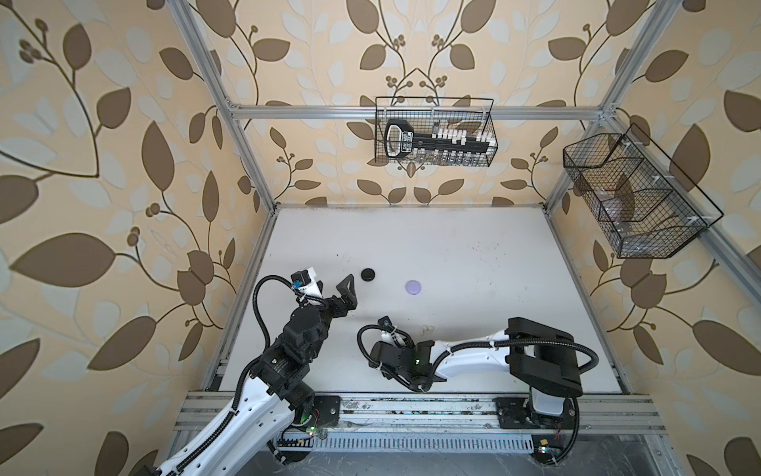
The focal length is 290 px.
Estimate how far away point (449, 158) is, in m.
0.897
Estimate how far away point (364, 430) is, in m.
0.728
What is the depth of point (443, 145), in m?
0.846
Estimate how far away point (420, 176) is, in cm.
114.5
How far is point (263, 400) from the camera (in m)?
0.510
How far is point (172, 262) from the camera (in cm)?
72.0
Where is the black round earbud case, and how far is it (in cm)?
(368, 274), 101.0 cm
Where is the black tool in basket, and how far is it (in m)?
(400, 141), 0.852 m
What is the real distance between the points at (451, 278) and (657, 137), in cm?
68.2
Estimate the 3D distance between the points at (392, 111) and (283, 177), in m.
0.520
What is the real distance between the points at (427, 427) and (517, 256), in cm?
64.4
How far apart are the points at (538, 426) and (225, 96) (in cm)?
126.4
